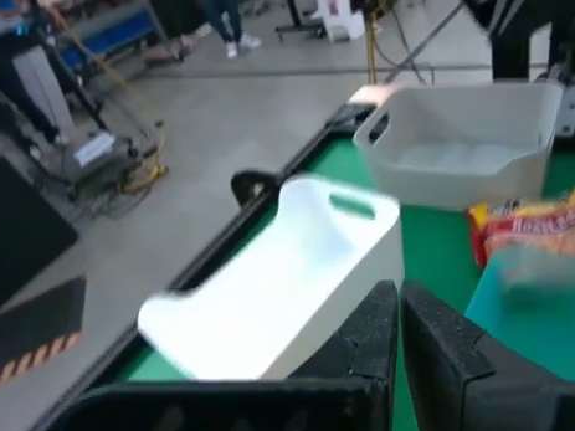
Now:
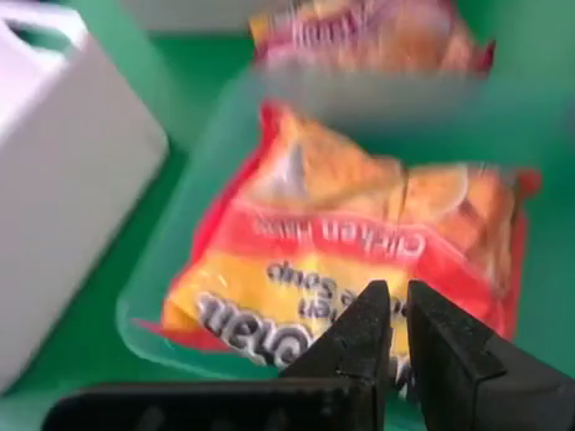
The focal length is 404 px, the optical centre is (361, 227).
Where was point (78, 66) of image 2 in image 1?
[392, 230]
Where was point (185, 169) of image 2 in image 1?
hidden
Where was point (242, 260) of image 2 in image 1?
hidden
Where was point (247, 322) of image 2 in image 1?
hidden
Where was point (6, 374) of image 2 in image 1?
hidden
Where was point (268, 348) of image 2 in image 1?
hidden
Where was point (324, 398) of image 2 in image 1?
on the gripper
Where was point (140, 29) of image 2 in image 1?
hidden
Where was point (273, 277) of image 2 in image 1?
hidden
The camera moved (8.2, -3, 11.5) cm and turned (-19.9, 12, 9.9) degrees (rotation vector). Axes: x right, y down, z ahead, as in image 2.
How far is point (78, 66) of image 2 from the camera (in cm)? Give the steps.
In image 1: (392, 230)
Lens distortion: small
Corrected for the turn = (392, 230) rotated by (19.9, -12, -9.9) degrees = (293, 86)
Disparity in x = 293 - 78 = 215 px
Pixels from centre = 293 - 361 = -68 px
Depth = (focal length × move right - pixels from centre × move ahead) / disparity = (404 × 8.2 - (-68) × 11.5) / 215 = (3312.8 - (-782)) / 215 = 4094.8 / 215 = 19.0 cm
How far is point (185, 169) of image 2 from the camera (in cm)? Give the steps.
In image 1: hidden, so can't triangulate
Depth ≈ 25.0 cm
